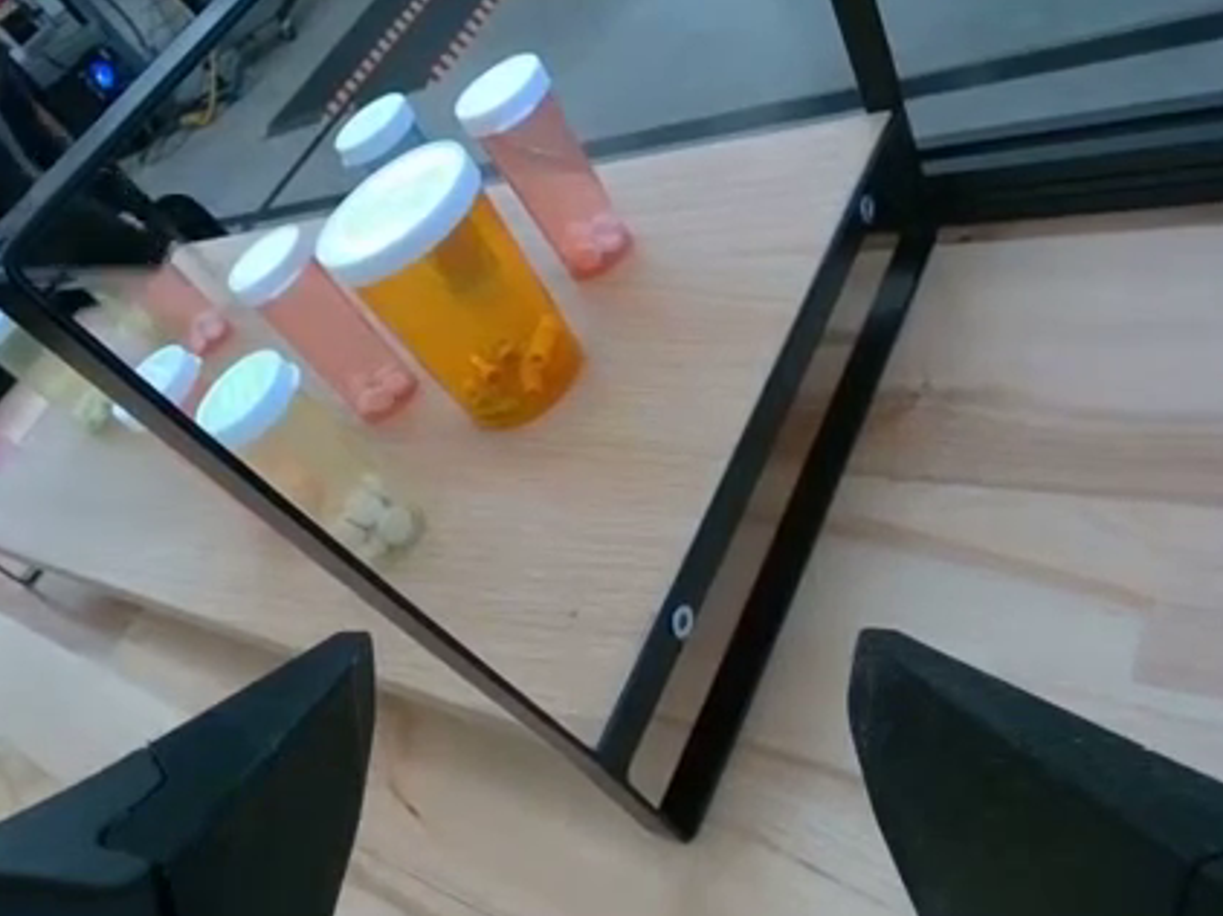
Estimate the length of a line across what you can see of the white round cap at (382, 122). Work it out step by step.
Real size: about 2.4 cm
Edges: (339, 160), (408, 101)
Apparent size = sqrt((408 - 339)^2 + (160 - 101)^2) = 91 px
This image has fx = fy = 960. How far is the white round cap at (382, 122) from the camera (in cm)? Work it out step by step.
Distance from the camera = focal length * real size / apparent size = 960 * 2.4 / 91 = 25.3 cm
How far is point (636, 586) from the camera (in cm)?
18.0
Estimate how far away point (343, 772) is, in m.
0.094
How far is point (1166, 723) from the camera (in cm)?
17.9
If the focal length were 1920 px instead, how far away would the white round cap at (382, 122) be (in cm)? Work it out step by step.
Distance from the camera = focal length * real size / apparent size = 1920 * 2.4 / 91 = 50.6 cm
